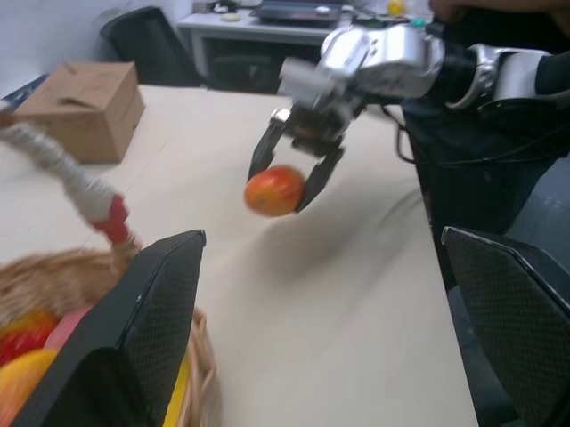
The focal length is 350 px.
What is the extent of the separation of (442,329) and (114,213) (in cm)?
29.5

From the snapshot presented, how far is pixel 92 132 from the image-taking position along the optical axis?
0.509m

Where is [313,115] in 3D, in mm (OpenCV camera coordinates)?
(31, -93, 321)

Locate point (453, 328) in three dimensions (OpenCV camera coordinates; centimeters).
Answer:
(16.3, 10.5, 32.7)

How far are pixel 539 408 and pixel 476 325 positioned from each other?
2.2 centimetres

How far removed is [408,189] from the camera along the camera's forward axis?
1.613 feet

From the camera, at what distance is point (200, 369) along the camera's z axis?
19.1 centimetres

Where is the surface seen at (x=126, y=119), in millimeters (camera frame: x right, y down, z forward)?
(-251, -159, 575)

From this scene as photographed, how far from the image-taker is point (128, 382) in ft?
0.193

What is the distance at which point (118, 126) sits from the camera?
54.0 cm

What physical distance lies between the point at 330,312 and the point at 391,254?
108 mm

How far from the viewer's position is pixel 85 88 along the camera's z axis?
53.6 cm

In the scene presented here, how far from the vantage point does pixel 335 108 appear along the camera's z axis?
0.317m

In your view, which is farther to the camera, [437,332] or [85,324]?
[437,332]

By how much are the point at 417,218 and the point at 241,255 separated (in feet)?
0.745

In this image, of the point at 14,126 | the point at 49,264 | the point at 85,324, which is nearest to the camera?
the point at 85,324

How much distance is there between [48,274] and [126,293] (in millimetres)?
236

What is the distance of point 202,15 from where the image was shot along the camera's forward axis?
1206 millimetres

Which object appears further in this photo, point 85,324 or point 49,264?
point 49,264

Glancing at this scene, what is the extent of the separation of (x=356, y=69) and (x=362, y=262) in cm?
19.5

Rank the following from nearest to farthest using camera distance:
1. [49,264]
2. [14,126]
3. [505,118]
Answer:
[14,126]
[49,264]
[505,118]

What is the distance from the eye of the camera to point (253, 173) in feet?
1.228

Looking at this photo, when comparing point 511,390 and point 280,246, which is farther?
point 280,246
